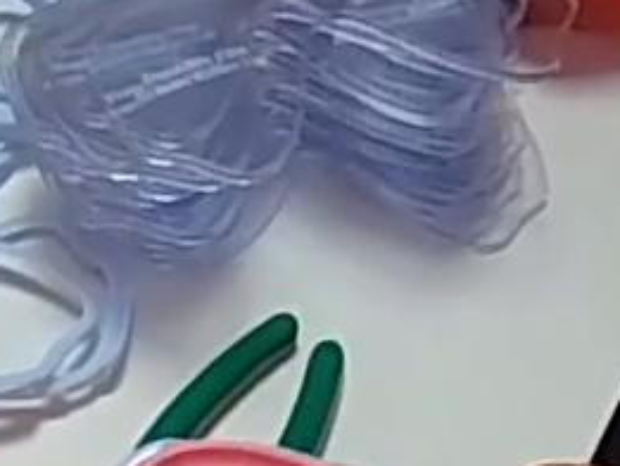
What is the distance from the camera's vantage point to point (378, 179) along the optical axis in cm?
44.8

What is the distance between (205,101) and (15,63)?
66 millimetres

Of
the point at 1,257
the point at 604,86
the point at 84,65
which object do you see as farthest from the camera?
the point at 604,86

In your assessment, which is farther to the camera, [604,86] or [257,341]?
[604,86]

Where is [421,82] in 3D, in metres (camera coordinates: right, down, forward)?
(0.032, -0.043, 0.415)

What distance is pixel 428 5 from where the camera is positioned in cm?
41.2

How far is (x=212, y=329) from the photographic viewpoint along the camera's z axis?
42.8cm

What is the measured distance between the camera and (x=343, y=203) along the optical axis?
0.45 meters

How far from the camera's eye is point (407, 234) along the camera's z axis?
17.80 inches

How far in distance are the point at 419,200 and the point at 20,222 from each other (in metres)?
0.12

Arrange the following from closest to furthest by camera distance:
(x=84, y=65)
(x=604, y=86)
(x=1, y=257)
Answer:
1. (x=84, y=65)
2. (x=1, y=257)
3. (x=604, y=86)

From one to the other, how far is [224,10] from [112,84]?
0.04 metres

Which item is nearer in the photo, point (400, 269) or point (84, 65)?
point (84, 65)

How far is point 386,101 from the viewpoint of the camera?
0.42 meters

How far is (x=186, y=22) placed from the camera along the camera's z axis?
1.303ft

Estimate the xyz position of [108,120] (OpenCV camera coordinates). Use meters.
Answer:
(-0.053, -0.030, 0.378)

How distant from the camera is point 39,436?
1.293 ft

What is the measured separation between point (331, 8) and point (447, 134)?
0.06 metres

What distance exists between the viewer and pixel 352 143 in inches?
17.37

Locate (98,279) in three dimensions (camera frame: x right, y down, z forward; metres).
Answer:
(-0.064, 0.014, 0.432)

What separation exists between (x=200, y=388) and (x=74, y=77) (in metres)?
0.09

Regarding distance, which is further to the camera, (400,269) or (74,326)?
(400,269)

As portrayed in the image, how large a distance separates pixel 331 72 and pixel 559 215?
0.10 metres
